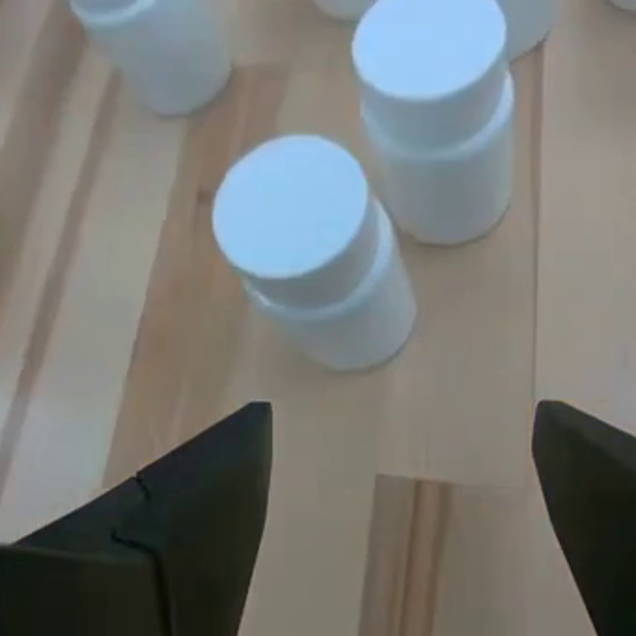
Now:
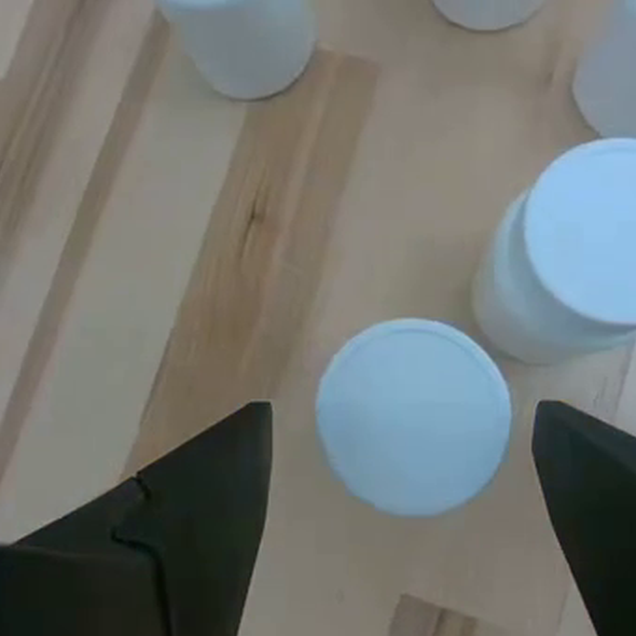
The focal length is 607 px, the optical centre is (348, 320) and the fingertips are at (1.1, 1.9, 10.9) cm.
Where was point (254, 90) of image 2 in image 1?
[185, 104]
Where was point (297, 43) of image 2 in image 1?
[213, 58]
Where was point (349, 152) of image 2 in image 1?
[271, 132]
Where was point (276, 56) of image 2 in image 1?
[195, 70]
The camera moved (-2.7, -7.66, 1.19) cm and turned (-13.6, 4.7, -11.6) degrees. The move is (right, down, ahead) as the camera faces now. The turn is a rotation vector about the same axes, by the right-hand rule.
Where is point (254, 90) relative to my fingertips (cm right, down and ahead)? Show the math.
Match in image 1: (185, 104)
Lens distortion: small
Without the rotation = (185, 104) rotated by (13.6, -4.7, 11.6) degrees = (175, -125)
Parallax in y = -125 - 90 = -215 px
Pixels from centre = -125 - 320 = -445 px
Depth = (focal length · move down - pixels from centre · move ahead) / parallax = (607 · (-7.66) - (-445) · 1.19) / (-215) = (-4649.62 - (-529.55)) / (-215) = -4120.07 / (-215) = 19.2 cm
Right of the camera = (x - centre x) · depth / focal length = (254 - 348) · 19.2 / 607 = -3.0 cm
Down from the camera = (y - centre y) · depth / focal length = (90 - 320) · 19.2 / 607 = -7.3 cm
From the fingertips = (right, down, depth) - fingertips = (-3.0, -7.3, 19.2) - (1.1, 1.9, 10.9) = (-4.1, -9.2, 8.3) cm
If I closed now, would that point be between the fingertips? no
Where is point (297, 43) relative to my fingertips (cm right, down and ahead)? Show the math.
Match in image 1: (213, 58)
Lens distortion: small
Without the rotation = (213, 58) rotated by (13.6, -4.7, 11.6) degrees = (216, -177)
Parallax in y = -177 - 43 = -220 px
Pixels from centre = -177 - 320 = -497 px
Depth = (focal length · move down - pixels from centre · move ahead) / parallax = (607 · (-7.66) - (-497) · 1.19) / (-220) = (-4649.62 - (-591.43)) / (-220) = -4058.19 / (-220) = 18.4 cm
Right of the camera = (x - centre x) · depth / focal length = (297 - 348) · 18.4 / 607 = -1.5 cm
Down from the camera = (y - centre y) · depth / focal length = (43 - 320) · 18.4 / 607 = -8.4 cm
From the fingertips = (right, down, depth) - fingertips = (-1.5, -8.4, 18.4) - (1.1, 1.9, 10.9) = (-2.6, -10.3, 7.5) cm
If I closed now, would that point be between the fingertips? no
